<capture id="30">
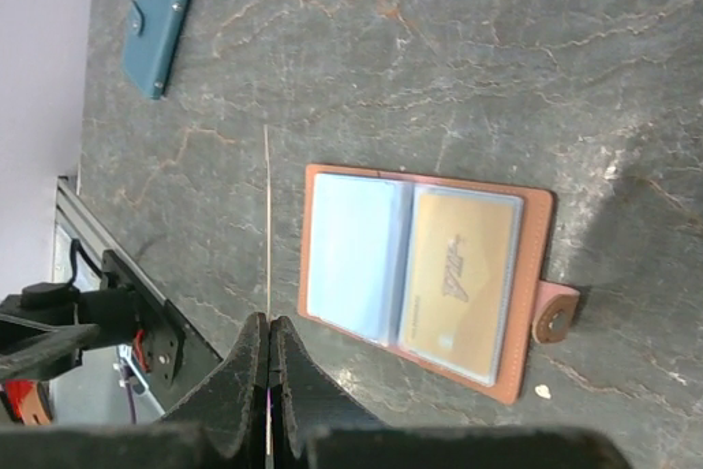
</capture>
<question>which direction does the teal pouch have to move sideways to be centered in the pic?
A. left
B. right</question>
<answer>B</answer>
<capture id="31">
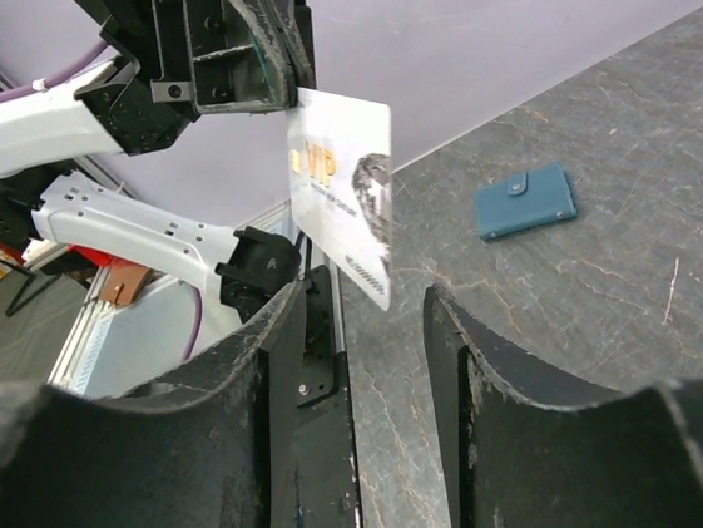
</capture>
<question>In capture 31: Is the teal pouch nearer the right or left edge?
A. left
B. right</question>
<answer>B</answer>
